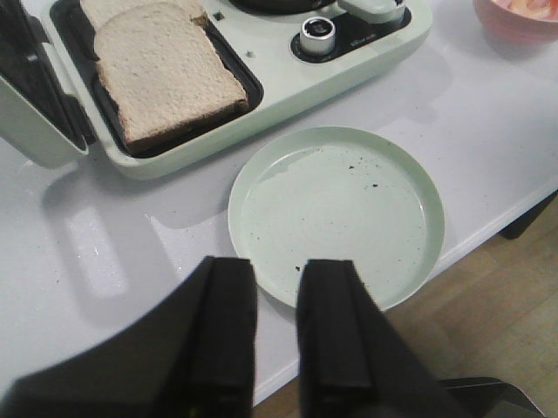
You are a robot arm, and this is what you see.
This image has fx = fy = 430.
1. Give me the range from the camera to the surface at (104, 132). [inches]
About 14 in.
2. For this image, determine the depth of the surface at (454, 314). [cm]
Somewhere near 115 cm.
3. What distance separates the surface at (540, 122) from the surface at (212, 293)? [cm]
Estimated: 45 cm.
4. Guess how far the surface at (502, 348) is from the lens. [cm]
Roughly 111 cm.
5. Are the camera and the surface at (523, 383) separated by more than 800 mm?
yes
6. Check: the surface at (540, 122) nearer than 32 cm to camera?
no
